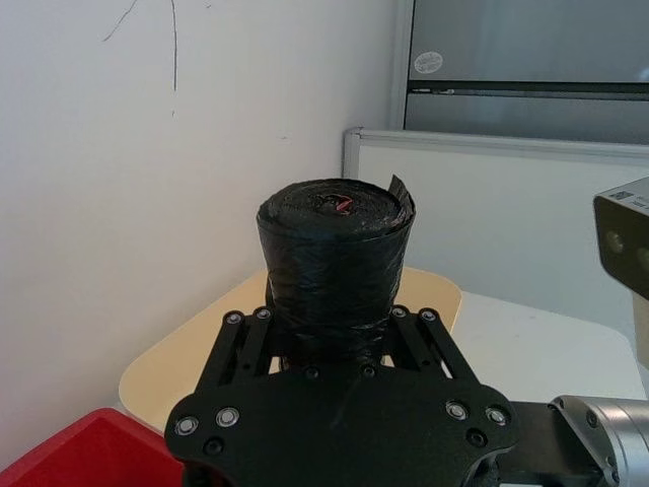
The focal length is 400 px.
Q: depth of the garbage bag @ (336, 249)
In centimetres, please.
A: 11.4
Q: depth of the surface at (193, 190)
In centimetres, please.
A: 45.6
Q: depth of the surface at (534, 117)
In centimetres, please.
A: 89.8
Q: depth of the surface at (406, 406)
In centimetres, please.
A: 10.7
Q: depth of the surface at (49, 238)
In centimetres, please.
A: 32.4
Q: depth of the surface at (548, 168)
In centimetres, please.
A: 66.3
